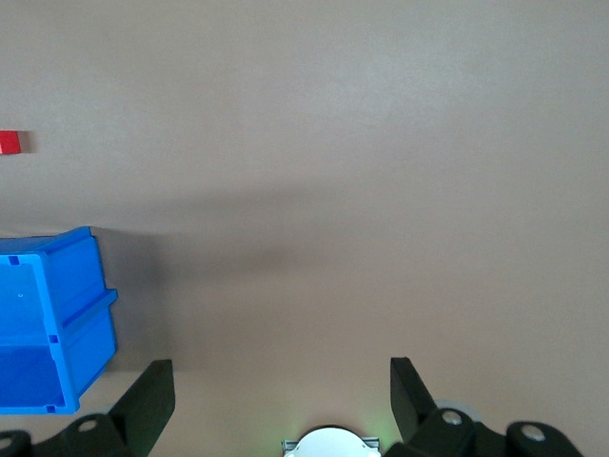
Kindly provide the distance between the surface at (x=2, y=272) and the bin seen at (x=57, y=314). 9.5 in
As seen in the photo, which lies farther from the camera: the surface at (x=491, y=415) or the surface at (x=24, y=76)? the surface at (x=491, y=415)
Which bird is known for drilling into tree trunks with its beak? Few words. The woodpecker
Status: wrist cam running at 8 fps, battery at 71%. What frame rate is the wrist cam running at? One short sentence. The wrist cam is running at 8 fps.
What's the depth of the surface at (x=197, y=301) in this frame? 25.5 in
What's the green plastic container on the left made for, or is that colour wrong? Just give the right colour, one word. Blue
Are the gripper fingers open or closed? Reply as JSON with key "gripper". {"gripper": "open"}
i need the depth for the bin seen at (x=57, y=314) 19.8 in
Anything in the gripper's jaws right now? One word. Nothing
